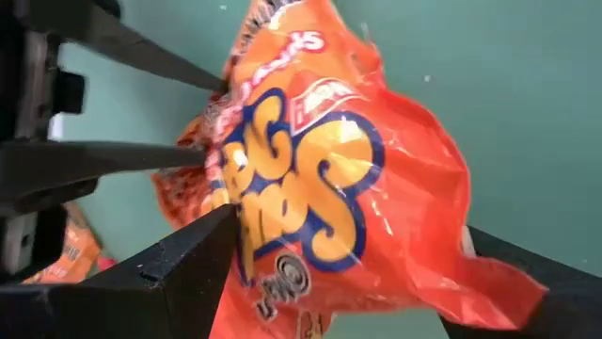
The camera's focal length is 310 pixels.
* **gripper-frame vertical shift to the orange-red Maruchan noodle packet seen at (335, 164) (mm; count down as positive):** -30
